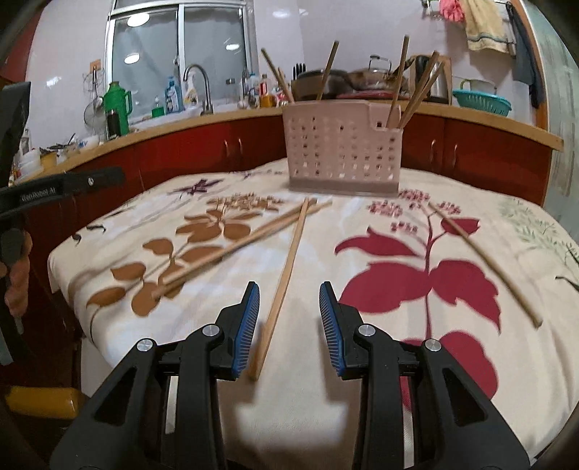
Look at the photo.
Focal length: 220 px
Input: Of pixel (x=372, y=62) and pixel (x=324, y=53), is the latter farther from the camera?
Output: Yes
Input: Depth check: which is nearer the camera, pixel (x=455, y=273) or pixel (x=323, y=234)?
Output: pixel (x=455, y=273)
Input: dist pixel (x=297, y=359) to pixel (x=372, y=62) (m)? Leave out the unit.
Output: 1.126
Input: What's the camera depth reading for pixel (x=368, y=295) (m)? Leave out the unit.
Output: 0.156
